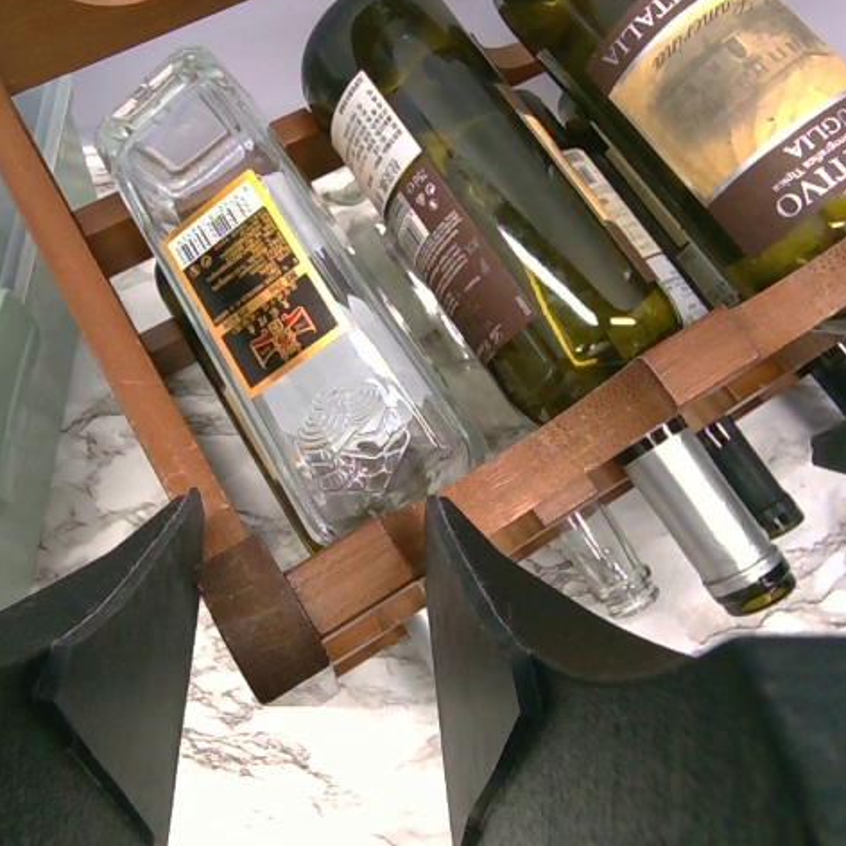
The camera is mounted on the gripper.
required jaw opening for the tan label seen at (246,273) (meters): 0.044
